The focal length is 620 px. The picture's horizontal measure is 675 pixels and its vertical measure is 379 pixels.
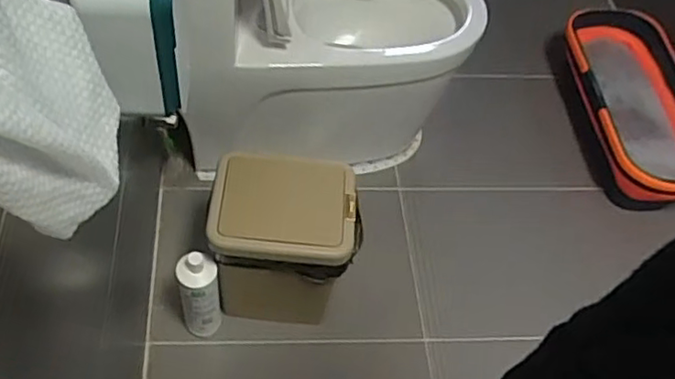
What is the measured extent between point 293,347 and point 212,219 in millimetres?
407

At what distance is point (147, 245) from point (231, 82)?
0.400 metres

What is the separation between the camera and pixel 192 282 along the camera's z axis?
1.105 m

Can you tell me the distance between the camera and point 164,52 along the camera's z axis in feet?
2.591

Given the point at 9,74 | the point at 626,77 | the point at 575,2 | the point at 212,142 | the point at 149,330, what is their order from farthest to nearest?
the point at 575,2 > the point at 626,77 > the point at 212,142 > the point at 149,330 > the point at 9,74

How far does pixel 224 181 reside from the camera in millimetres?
1090

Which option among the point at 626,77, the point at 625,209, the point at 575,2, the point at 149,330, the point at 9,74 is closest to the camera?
the point at 9,74

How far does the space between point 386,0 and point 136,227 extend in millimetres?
800

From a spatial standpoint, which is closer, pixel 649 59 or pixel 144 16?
pixel 144 16

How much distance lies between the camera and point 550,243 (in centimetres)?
164.3

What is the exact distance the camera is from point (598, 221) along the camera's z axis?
1.627 metres

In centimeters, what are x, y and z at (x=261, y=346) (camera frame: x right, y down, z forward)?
(-16.4, 33.9, 130.9)

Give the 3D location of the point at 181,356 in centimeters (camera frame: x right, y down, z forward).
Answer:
(-33.3, 35.7, 128.2)

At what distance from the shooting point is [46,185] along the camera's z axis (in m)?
0.249

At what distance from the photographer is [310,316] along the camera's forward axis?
4.453ft

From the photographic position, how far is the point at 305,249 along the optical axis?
105.9 centimetres

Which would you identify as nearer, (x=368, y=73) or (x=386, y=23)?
(x=368, y=73)

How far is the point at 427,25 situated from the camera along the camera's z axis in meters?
1.571

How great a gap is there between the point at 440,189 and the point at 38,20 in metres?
1.412

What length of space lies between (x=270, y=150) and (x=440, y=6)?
1.732 feet

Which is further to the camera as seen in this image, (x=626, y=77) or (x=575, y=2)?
(x=575, y=2)

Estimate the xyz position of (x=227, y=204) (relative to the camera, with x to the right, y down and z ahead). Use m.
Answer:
(-0.193, 0.027, 1.073)

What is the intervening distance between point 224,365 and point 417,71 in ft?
2.457
